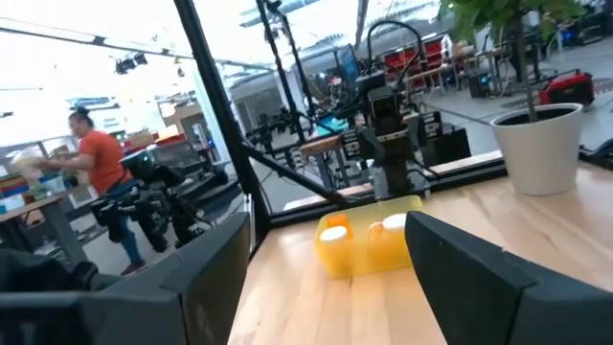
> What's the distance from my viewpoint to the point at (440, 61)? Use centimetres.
Around 522.7cm
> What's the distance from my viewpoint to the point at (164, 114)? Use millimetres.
Around 4789mm
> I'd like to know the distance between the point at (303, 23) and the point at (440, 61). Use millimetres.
Around 2404mm
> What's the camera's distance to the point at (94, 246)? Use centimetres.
Around 352.3cm
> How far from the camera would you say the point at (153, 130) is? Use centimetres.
Around 468.6cm
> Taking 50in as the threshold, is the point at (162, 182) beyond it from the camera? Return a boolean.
False
